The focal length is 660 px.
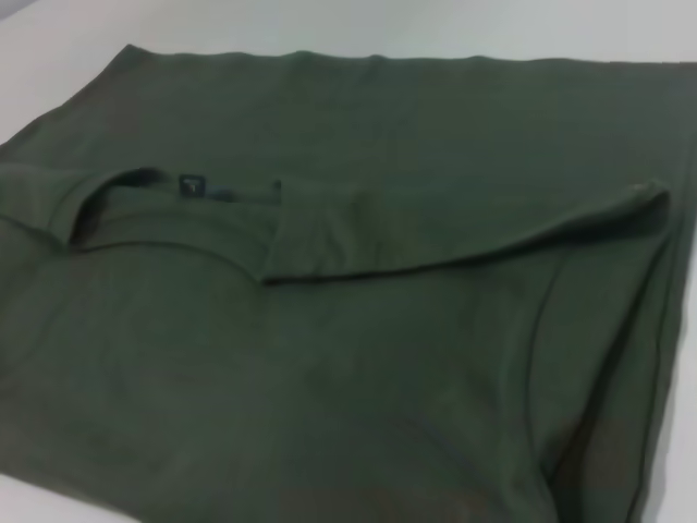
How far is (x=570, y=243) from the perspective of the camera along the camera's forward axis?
0.322 m

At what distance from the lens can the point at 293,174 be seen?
0.437 m

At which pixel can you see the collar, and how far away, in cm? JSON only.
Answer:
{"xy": [163, 185], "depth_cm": 45.9}

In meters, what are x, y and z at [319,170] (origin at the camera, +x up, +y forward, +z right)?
(0.061, 0.434, -0.023)

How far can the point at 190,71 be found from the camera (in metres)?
0.617

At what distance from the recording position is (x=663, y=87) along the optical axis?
1.399 ft

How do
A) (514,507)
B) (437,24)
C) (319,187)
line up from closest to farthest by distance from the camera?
(514,507) < (319,187) < (437,24)

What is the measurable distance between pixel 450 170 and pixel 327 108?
0.141 metres

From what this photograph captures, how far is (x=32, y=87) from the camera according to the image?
26.47 inches

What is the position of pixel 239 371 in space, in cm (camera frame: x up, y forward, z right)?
(-5.0, 30.9, -5.4)

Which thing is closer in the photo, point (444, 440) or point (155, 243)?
point (444, 440)

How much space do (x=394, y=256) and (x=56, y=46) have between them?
0.602m

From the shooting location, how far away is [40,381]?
33.6 cm

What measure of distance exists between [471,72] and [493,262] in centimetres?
22.4

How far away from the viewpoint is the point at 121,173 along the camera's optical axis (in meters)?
0.449

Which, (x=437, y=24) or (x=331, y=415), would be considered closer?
(x=331, y=415)

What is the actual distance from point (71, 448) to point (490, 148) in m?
0.286

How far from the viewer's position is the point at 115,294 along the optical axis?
37.7 centimetres
